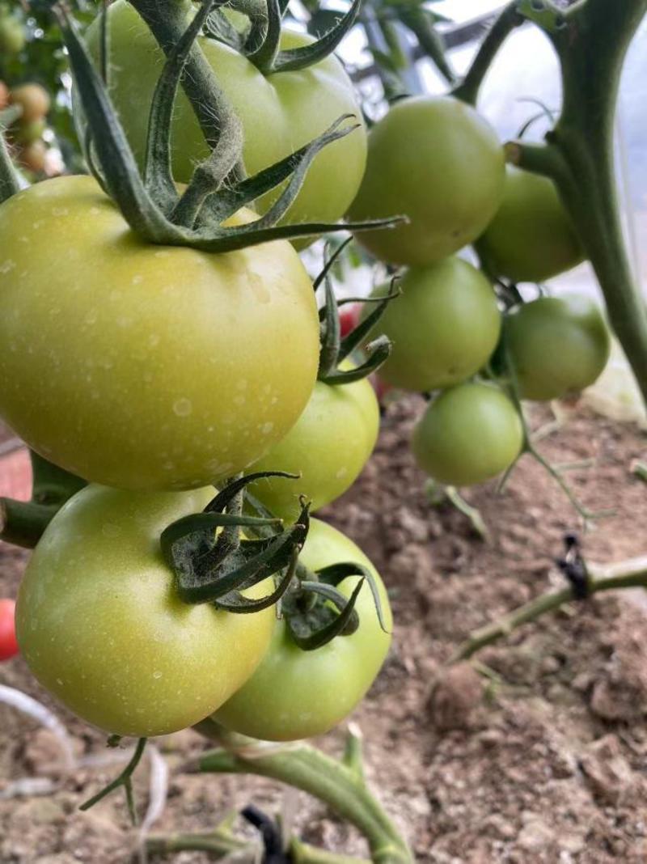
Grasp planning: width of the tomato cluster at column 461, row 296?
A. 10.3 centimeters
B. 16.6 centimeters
A. 10.3 centimeters
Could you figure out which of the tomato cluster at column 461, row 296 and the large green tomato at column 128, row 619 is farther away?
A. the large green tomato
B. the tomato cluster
B. the tomato cluster
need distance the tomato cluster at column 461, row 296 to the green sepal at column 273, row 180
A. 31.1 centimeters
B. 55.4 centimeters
A. 31.1 centimeters
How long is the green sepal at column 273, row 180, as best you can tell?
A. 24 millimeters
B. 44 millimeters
B. 44 millimeters
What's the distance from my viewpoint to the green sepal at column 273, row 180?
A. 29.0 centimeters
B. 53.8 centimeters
A. 29.0 centimeters
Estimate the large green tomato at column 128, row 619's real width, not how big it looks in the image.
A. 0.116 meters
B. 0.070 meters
B. 0.070 meters
